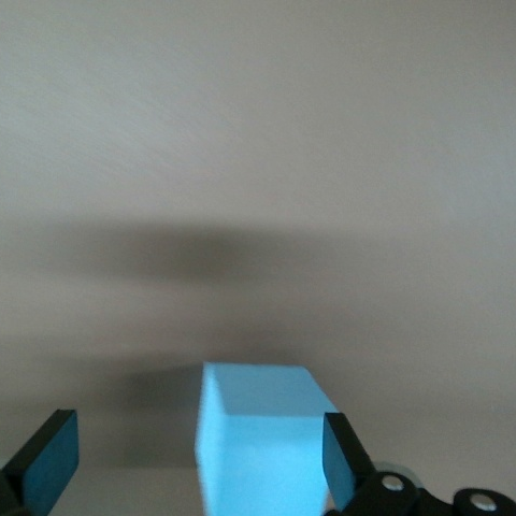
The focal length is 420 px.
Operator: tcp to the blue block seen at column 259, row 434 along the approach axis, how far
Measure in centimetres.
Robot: 0.7 cm.
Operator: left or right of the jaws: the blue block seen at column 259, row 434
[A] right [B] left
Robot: A
